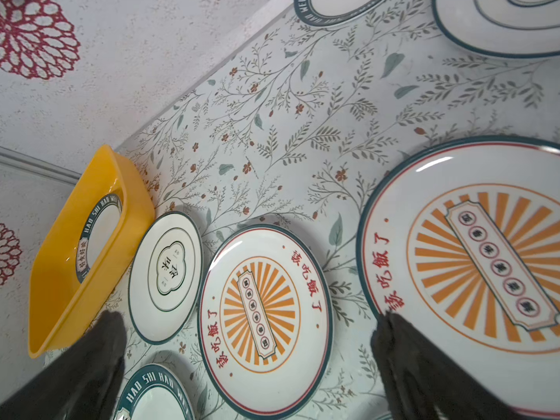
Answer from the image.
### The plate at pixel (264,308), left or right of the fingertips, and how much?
1.2 cm to the right

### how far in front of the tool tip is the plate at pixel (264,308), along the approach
around 14.3 cm

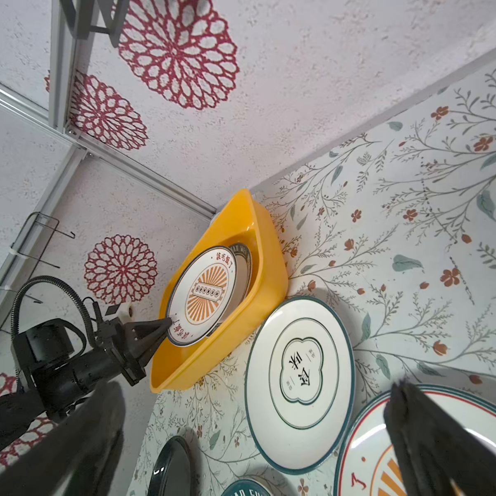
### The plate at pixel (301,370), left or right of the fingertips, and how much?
5.2 cm to the right

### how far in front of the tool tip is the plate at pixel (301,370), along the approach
around 17.8 cm

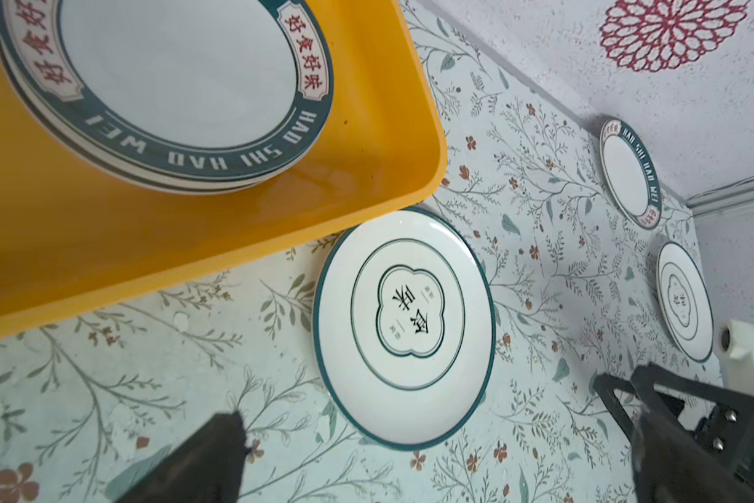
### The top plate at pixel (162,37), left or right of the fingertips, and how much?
16.5 cm to the left

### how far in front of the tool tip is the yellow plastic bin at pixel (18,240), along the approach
around 12.7 cm

